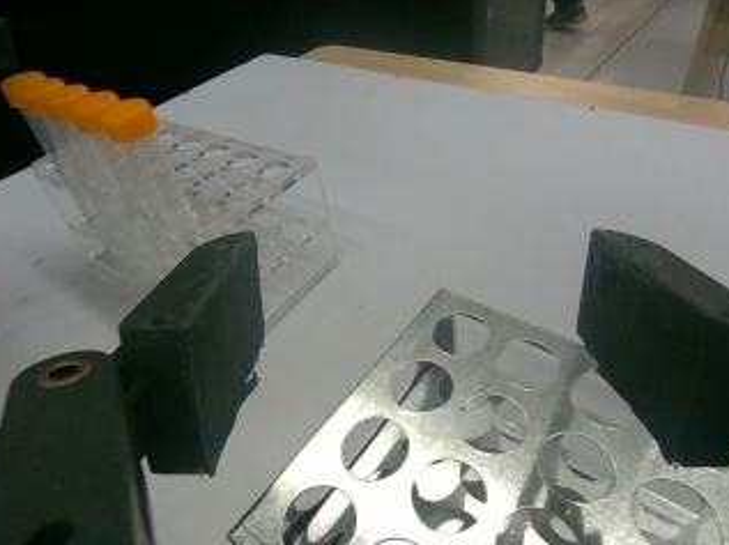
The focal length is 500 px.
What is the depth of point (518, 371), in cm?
16.0
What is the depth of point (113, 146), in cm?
23.1
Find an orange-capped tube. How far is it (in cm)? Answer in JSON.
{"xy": [14, 81], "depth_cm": 25.5}
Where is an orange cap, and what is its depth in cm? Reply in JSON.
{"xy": [129, 125], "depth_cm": 20.6}
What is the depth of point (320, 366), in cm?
25.1
